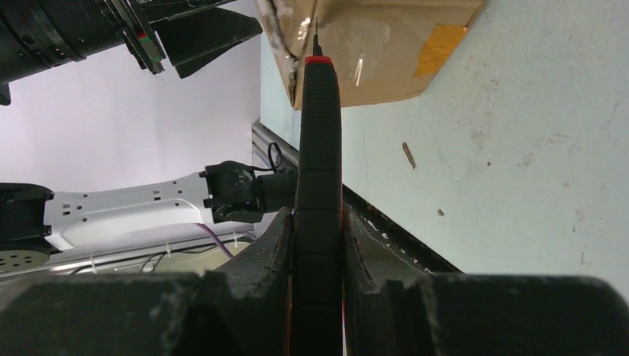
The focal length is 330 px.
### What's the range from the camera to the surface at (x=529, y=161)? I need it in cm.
20.1 centimeters

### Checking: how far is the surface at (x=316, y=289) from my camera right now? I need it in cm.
10.6 centimeters

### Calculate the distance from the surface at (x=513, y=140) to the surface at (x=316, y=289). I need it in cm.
17.5 centimeters

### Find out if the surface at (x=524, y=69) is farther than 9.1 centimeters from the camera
yep

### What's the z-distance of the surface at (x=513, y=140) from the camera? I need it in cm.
21.0 centimeters

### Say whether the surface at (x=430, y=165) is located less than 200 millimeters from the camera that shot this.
nope

